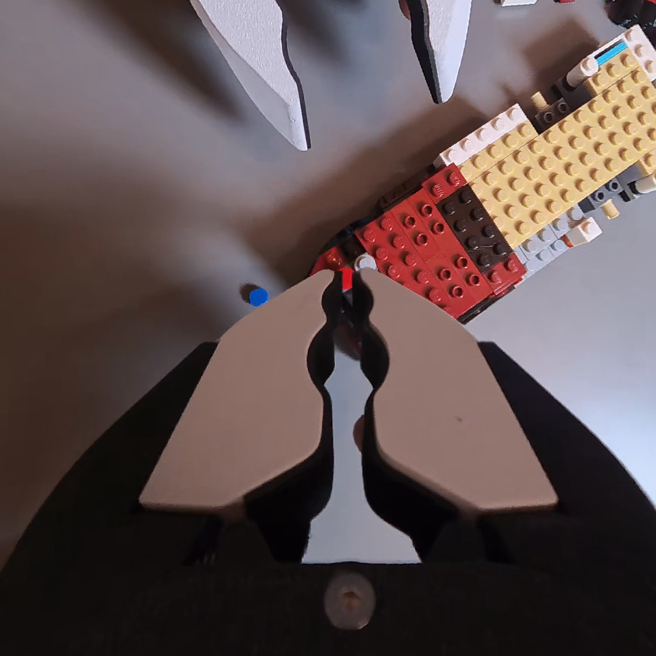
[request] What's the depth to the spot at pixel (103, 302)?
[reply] 17.8 centimeters
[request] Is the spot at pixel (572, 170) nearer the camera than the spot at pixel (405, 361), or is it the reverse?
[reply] the spot at pixel (405, 361)
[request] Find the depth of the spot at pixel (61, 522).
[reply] 6.5 centimeters
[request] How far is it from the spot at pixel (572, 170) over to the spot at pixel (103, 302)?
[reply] 19.9 centimeters
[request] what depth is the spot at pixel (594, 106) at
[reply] 16.5 centimeters
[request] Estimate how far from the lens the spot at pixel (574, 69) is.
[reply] 17.0 centimeters
